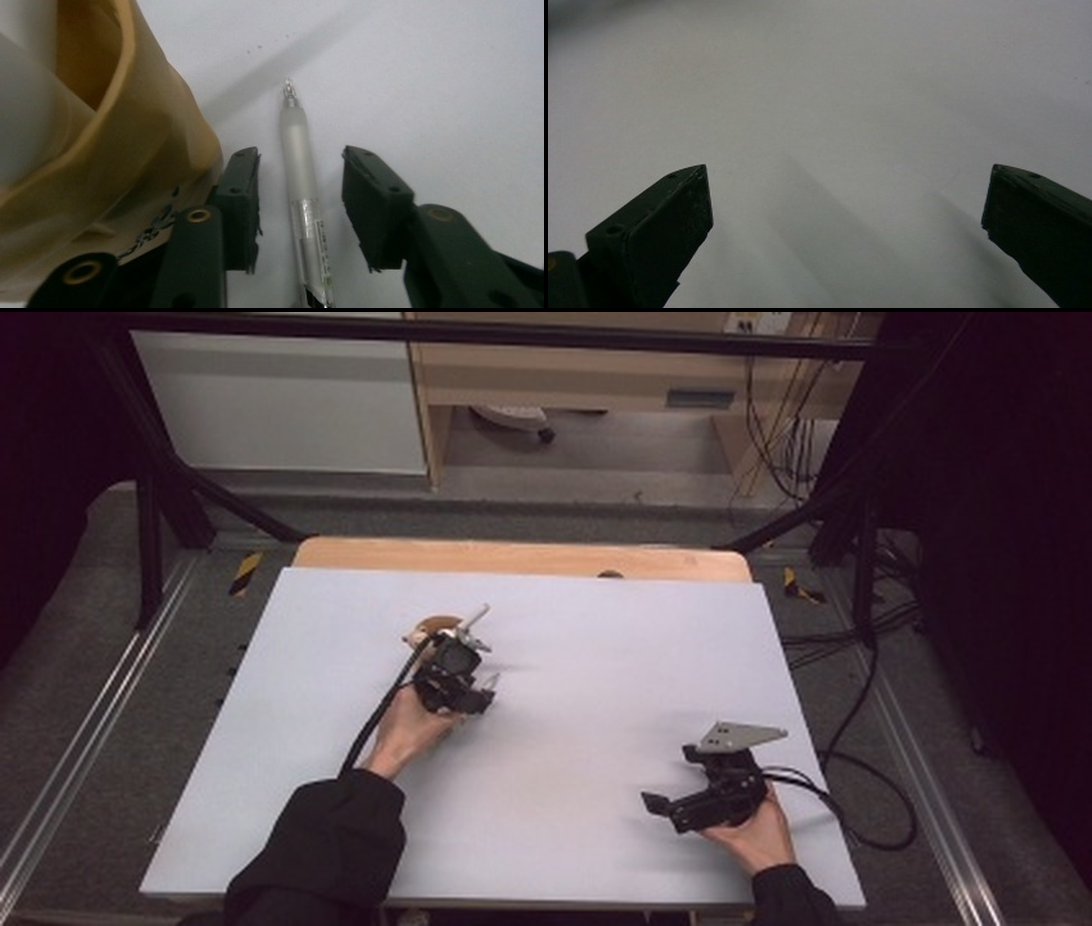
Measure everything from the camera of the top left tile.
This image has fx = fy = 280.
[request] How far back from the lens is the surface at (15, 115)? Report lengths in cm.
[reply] Close to 3.6cm.
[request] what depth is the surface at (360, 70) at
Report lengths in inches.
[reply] Somewhere near 5.2in.
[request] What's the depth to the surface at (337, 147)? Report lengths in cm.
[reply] Depth: 12.2cm.
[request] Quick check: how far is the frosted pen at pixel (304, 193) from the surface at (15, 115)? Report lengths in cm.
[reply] About 8.9cm, straight-line.
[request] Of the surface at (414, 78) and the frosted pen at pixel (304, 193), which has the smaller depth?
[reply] Closer: the frosted pen at pixel (304, 193)
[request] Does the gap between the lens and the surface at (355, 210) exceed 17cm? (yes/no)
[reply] no
